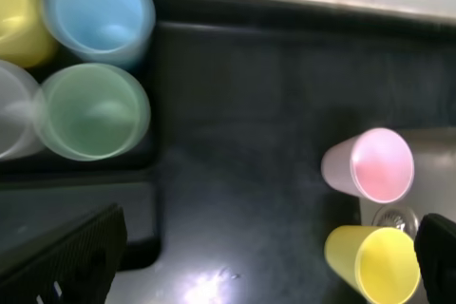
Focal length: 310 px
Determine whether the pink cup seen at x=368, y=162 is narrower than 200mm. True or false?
True.
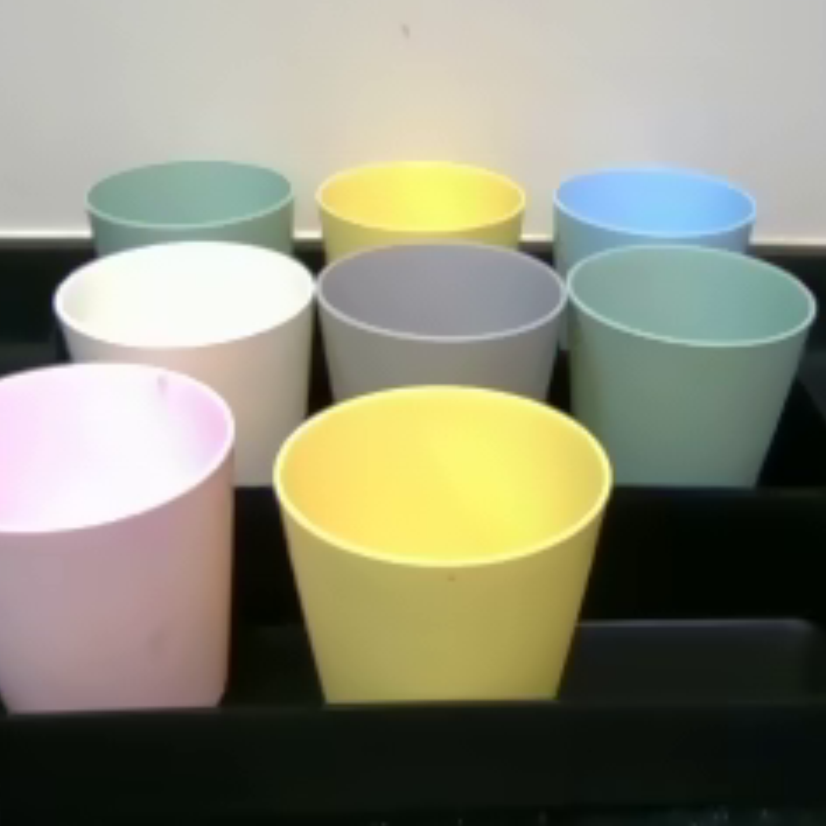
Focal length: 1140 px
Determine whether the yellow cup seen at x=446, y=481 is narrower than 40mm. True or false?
False.
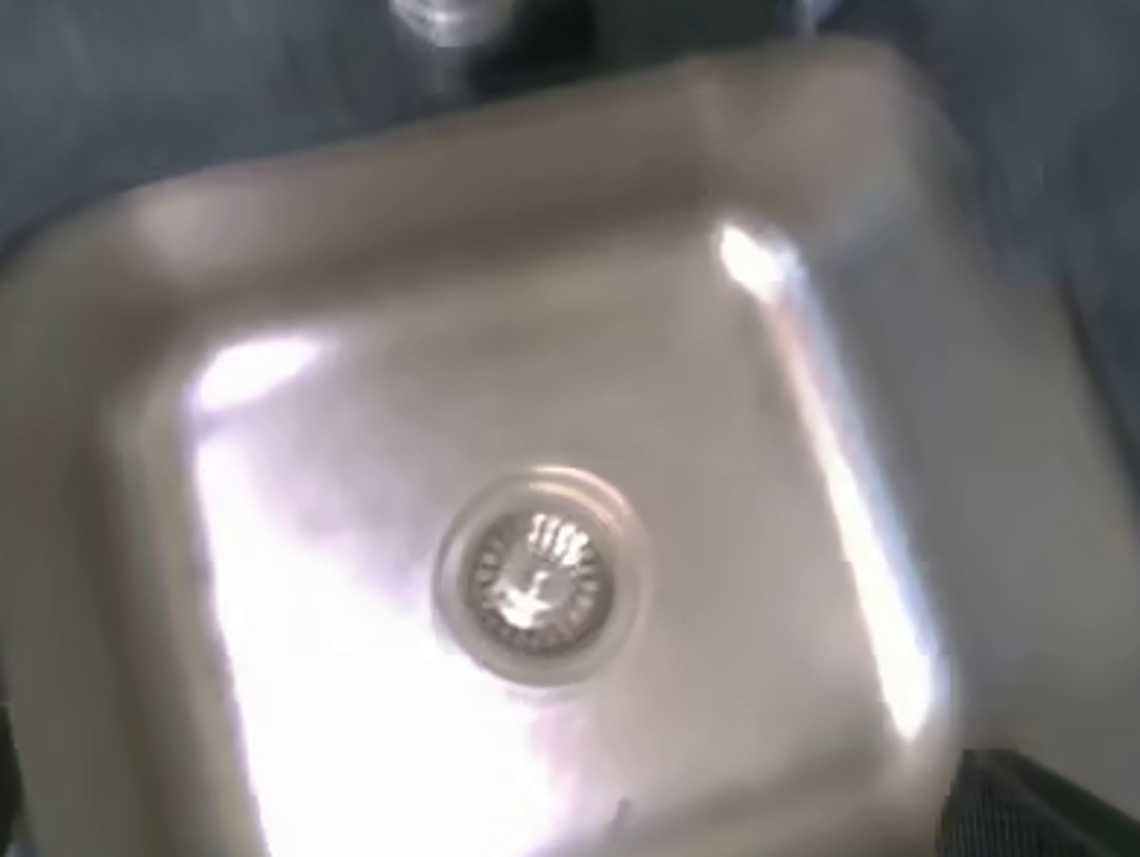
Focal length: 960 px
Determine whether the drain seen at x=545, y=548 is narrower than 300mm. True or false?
True.
